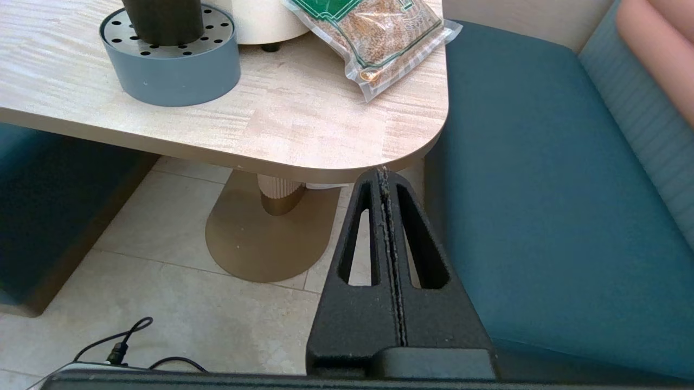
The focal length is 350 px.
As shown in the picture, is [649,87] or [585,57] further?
[585,57]

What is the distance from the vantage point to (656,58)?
828mm

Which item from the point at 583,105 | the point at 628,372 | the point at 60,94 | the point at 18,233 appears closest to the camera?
the point at 60,94

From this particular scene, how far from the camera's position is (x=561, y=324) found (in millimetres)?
564

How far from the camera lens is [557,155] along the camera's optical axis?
2.706 feet

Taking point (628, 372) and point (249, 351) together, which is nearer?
point (628, 372)

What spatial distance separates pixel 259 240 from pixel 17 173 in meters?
0.56

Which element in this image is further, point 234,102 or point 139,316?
point 139,316

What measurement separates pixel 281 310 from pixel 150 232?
1.500 ft

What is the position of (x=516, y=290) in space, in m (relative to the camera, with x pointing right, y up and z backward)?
(0.286, -0.158, -0.593)

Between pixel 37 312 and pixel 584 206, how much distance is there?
4.253ft

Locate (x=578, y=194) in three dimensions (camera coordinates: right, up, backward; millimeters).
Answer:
(500, 8, -751)

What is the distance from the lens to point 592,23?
1132mm

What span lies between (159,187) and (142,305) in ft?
1.28

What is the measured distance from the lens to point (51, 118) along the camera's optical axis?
304mm

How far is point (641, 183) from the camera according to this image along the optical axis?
0.80 metres

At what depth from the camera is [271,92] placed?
1.199ft

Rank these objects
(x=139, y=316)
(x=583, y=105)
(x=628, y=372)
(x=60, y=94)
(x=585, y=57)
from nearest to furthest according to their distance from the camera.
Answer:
1. (x=60, y=94)
2. (x=628, y=372)
3. (x=139, y=316)
4. (x=583, y=105)
5. (x=585, y=57)

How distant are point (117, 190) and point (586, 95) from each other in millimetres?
1394

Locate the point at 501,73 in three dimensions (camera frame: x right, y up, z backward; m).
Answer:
(0.454, 0.377, -1.033)

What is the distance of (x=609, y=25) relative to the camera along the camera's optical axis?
3.474ft

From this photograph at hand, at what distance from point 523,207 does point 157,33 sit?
0.69 meters

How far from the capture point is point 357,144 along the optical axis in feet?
1.07
